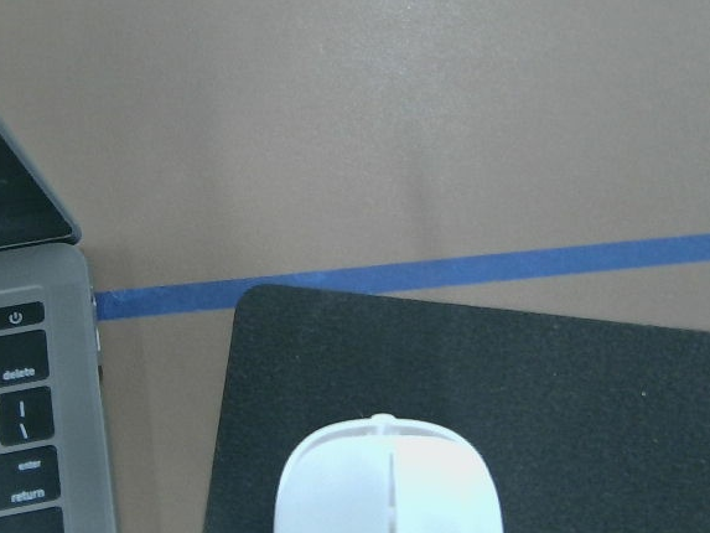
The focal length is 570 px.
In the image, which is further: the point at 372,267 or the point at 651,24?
the point at 651,24

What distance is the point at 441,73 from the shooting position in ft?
0.723

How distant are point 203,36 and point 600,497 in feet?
0.718

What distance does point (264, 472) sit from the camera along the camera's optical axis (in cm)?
19.3

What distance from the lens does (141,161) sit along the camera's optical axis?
207 millimetres

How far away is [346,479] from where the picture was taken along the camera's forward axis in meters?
0.142

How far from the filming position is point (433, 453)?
0.144 m

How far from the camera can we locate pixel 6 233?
0.185 metres

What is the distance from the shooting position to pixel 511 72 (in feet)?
0.729

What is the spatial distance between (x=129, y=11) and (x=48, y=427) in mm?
153

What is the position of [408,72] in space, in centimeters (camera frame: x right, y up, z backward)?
(2.0, 7.4, -22.0)

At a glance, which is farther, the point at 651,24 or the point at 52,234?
the point at 651,24

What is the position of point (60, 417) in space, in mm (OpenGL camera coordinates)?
(-95, -49, -184)

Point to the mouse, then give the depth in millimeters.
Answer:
[383,485], 140 millimeters

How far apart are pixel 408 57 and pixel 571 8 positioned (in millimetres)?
70

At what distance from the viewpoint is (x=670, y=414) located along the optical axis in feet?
0.670

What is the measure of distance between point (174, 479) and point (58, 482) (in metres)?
0.035
